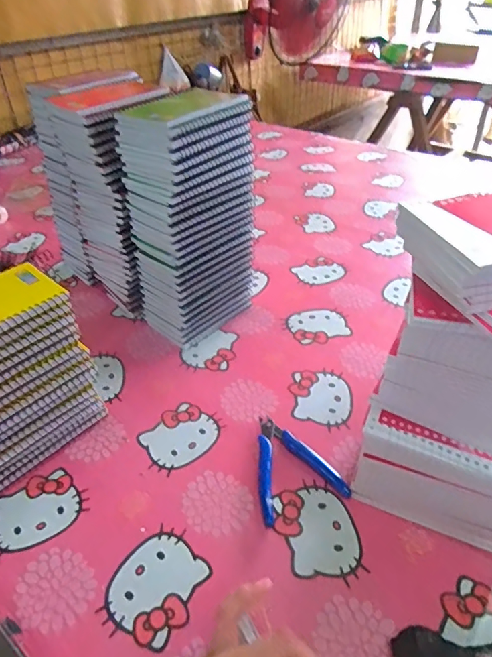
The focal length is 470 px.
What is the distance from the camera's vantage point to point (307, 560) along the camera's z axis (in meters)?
0.408

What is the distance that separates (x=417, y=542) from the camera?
1.368 ft

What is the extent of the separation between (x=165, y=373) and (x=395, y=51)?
7.008 ft

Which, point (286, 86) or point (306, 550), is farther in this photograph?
point (286, 86)

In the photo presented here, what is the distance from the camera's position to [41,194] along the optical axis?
1068 mm

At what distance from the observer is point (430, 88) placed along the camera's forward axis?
1903 mm

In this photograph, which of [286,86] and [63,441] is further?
[286,86]

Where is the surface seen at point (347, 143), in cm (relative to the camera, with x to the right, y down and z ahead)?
(27.9, -50.9, 127.4)

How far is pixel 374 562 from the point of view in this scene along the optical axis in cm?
40.4

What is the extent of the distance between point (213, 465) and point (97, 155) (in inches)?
14.57

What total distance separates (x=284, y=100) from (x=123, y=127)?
2.063m

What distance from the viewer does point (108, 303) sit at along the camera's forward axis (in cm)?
70.4

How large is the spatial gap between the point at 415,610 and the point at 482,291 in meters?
0.268

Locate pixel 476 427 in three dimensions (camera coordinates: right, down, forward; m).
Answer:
(0.168, 0.072, 0.342)

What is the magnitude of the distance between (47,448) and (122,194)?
0.300m

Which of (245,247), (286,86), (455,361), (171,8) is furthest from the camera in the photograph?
(286,86)

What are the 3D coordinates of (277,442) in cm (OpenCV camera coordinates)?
(3.3, 12.0, 49.6)

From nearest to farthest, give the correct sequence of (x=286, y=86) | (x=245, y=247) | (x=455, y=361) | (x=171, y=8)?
(x=455, y=361)
(x=245, y=247)
(x=171, y=8)
(x=286, y=86)

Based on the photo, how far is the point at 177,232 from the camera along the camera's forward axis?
522mm

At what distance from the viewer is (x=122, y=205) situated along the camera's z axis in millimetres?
577

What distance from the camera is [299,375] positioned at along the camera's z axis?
0.575 m

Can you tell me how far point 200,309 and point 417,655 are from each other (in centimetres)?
41.4

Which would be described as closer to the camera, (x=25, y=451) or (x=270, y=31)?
(x=25, y=451)
